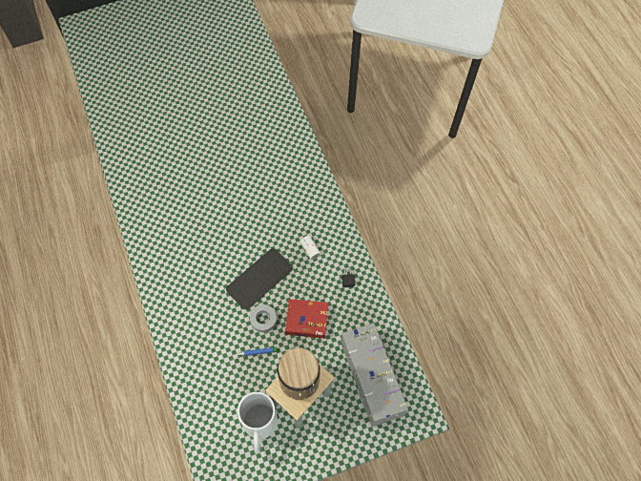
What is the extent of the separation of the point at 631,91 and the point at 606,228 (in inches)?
23.41

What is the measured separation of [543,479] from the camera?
6.625 ft

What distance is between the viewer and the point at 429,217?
2373 millimetres

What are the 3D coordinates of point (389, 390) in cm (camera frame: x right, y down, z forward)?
(13.9, 30.4, 140.1)

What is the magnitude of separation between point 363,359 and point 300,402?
174mm

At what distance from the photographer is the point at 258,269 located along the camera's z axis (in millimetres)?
1573

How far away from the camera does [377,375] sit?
1.413 meters

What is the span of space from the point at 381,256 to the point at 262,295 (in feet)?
2.734

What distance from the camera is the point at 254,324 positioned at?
1.507 m

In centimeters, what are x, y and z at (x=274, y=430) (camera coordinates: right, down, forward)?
(-9.6, 39.5, 142.6)

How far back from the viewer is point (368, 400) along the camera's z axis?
4.567ft

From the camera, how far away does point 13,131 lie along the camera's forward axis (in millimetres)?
2507

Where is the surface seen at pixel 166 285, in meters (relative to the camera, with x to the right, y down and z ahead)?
(-0.353, 0.104, 1.562)

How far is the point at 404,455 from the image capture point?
2041 millimetres

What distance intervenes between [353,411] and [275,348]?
0.212 m

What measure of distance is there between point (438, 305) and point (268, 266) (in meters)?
0.842

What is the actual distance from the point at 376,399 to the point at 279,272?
0.366 m

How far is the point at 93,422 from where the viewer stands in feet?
6.780
